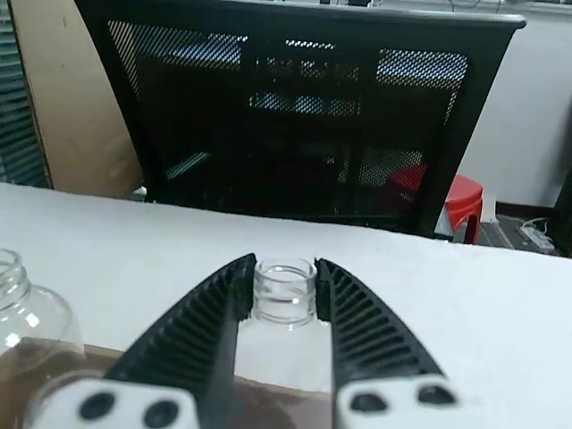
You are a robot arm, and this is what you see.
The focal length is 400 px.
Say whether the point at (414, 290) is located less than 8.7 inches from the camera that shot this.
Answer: no
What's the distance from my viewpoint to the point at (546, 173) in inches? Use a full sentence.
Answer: Judging by eye, the point at (546, 173) is 70.9 inches from the camera.
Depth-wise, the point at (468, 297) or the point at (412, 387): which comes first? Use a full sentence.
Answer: Of the point at (468, 297) and the point at (412, 387), the one in front from the camera's view is the point at (412, 387).
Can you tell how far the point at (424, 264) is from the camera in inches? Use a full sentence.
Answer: Along the camera's viewing axis, the point at (424, 264) is 13.1 inches out.
